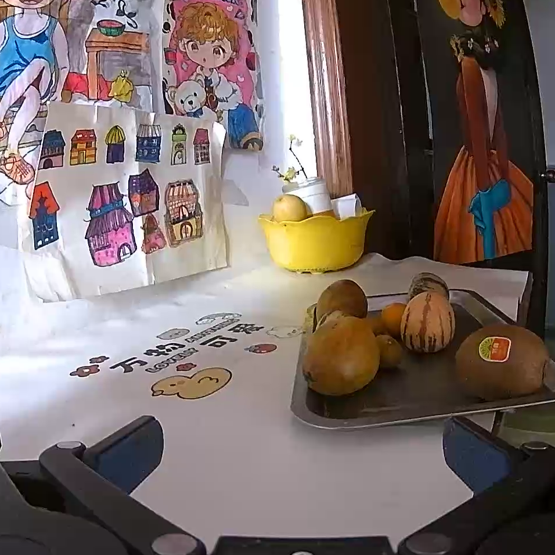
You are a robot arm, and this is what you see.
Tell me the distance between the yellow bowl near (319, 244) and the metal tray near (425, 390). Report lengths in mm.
445
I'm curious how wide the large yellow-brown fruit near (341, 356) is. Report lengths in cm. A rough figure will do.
5
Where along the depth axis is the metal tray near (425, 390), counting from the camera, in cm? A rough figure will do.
31
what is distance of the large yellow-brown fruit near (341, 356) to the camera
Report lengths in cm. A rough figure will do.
30
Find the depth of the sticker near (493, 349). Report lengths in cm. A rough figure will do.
26
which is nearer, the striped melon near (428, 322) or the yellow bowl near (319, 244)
striped melon
